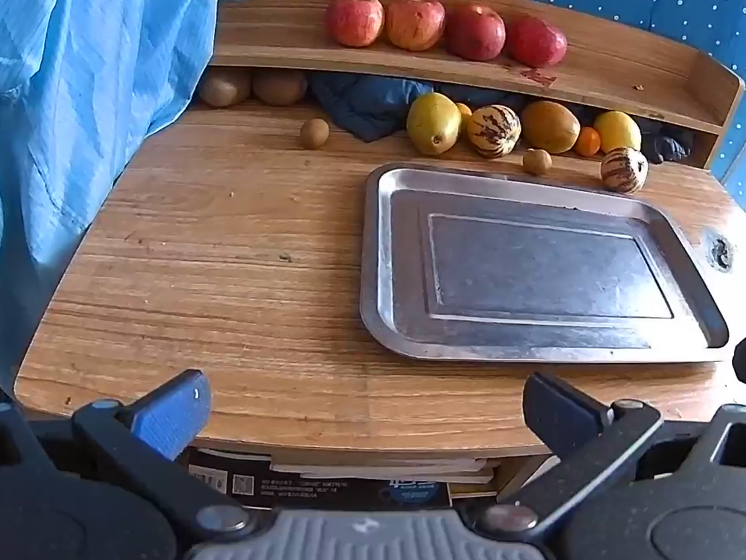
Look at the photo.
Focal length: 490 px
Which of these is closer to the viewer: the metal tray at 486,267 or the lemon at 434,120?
the metal tray
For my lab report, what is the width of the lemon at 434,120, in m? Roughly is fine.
approximately 0.05 meters
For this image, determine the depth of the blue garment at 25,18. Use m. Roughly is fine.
approximately 0.23 meters
